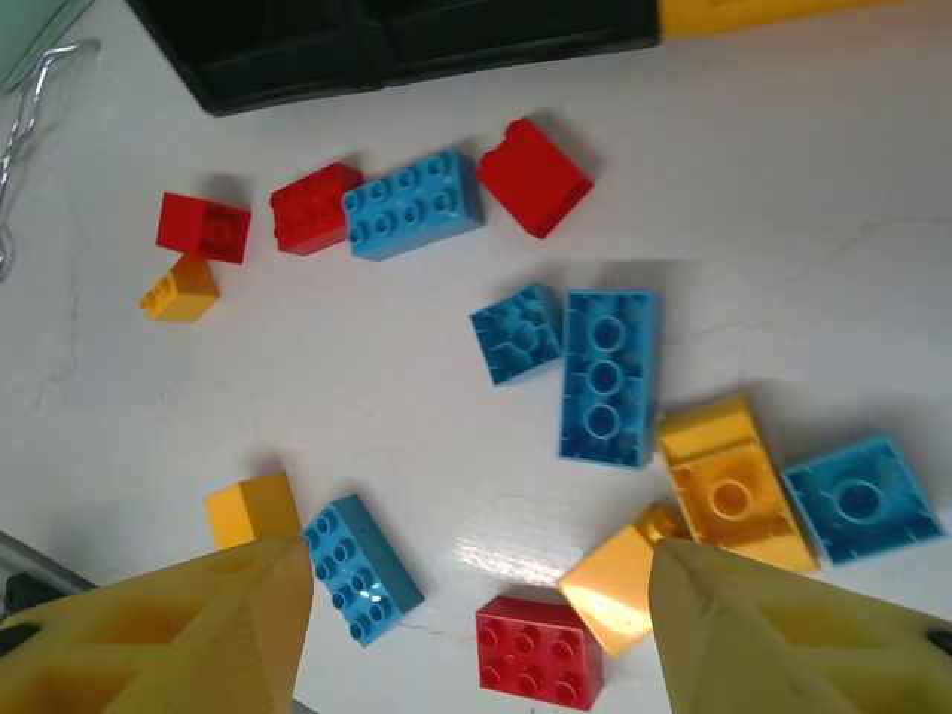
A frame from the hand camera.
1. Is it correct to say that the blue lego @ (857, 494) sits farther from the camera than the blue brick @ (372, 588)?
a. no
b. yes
a.
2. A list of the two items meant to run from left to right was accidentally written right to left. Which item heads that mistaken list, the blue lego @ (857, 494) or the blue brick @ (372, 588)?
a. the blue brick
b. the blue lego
b.
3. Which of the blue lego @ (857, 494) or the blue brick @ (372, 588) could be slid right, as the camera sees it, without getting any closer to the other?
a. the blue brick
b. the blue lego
b.
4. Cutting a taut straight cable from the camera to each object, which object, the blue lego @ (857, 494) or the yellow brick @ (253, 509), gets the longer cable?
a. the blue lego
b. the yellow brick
b.
